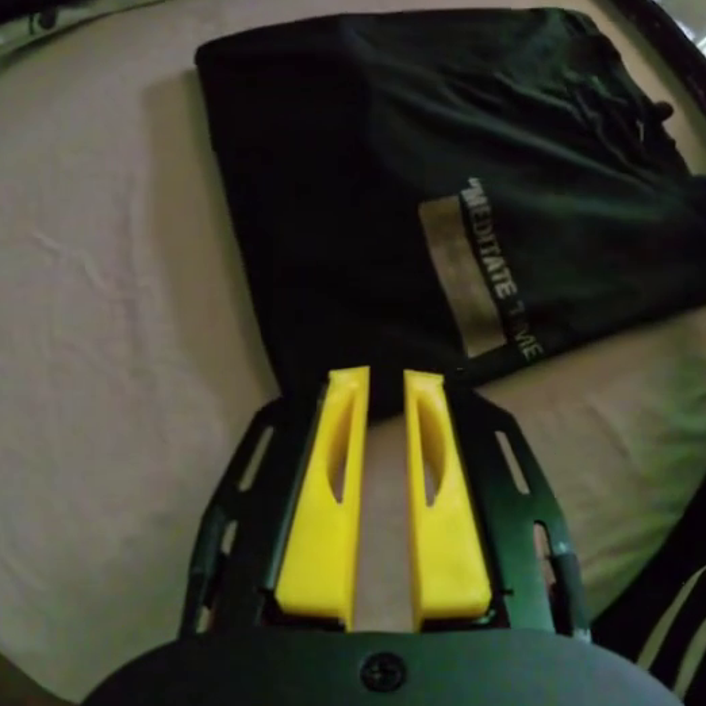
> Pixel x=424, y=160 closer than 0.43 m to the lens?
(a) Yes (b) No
(a) Yes
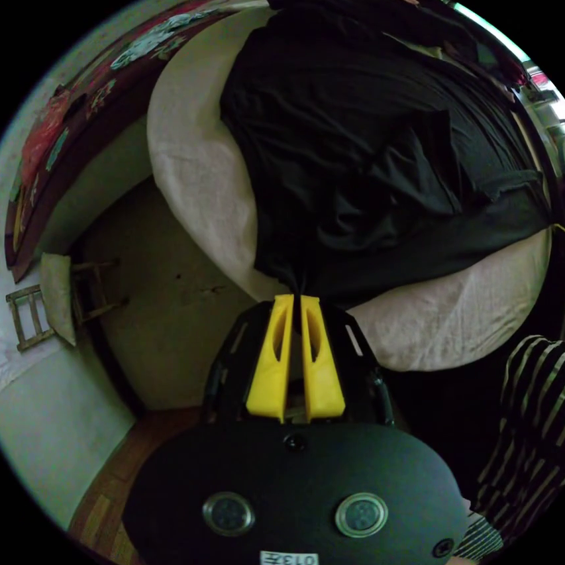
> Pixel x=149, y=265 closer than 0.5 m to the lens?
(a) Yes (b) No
(b) No
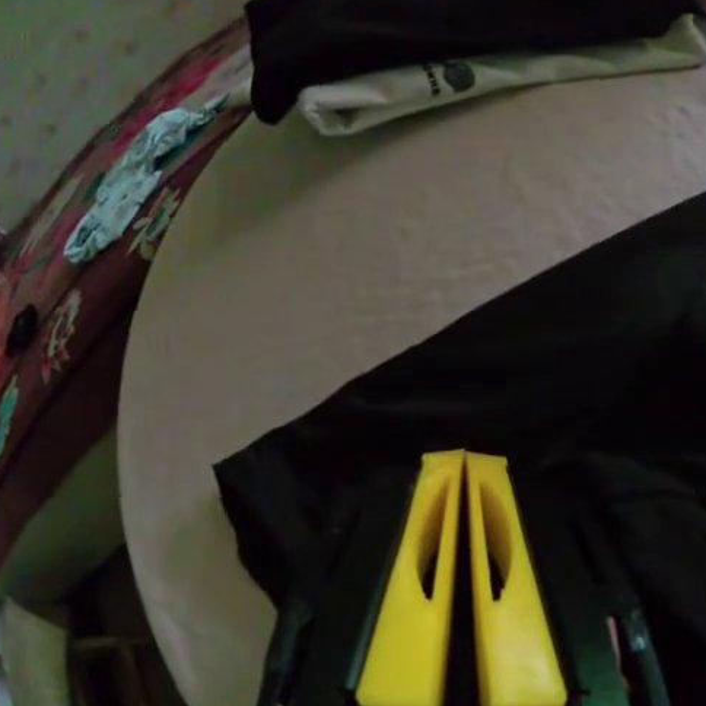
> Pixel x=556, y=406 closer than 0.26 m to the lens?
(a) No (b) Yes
(b) Yes
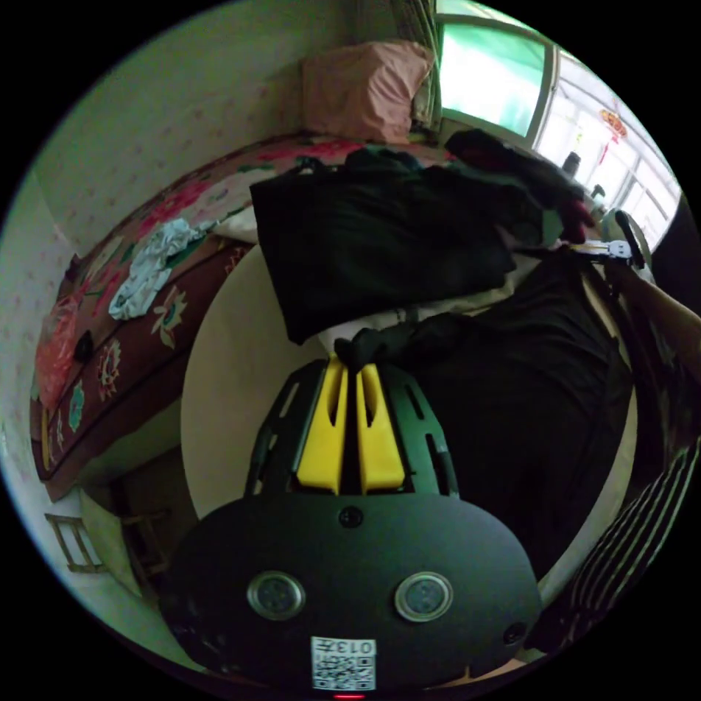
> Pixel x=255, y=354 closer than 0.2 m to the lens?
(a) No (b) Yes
(a) No
